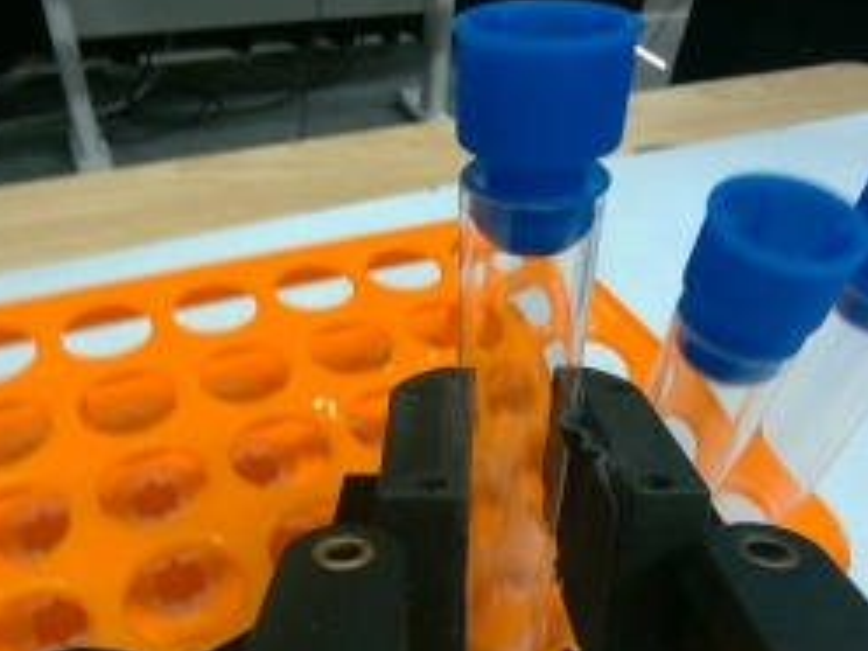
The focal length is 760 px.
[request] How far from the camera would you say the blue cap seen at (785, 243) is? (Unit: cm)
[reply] 7.7 cm
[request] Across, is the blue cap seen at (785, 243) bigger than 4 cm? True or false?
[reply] False
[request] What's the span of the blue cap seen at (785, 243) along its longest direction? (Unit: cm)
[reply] 2.2 cm
